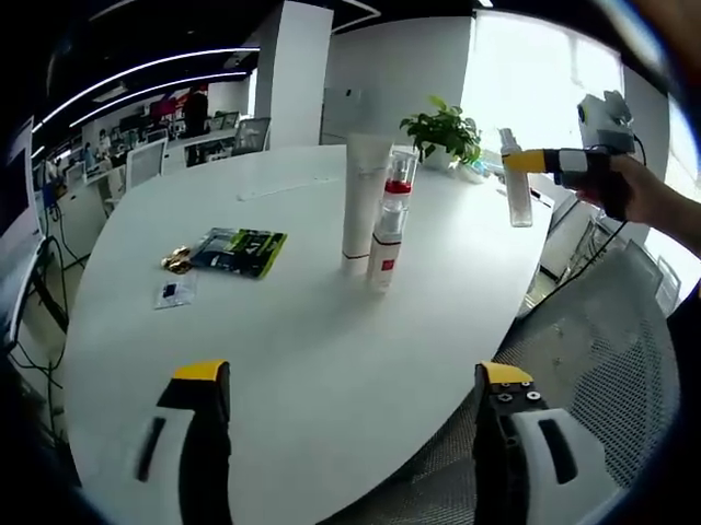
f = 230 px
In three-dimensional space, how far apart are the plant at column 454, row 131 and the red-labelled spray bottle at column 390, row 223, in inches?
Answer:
34.6 in
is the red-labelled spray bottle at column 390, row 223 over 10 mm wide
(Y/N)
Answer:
Y
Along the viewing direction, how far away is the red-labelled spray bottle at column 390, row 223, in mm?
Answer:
237 mm
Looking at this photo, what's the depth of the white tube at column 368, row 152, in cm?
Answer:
22.6 cm
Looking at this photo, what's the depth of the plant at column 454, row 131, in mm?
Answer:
820 mm
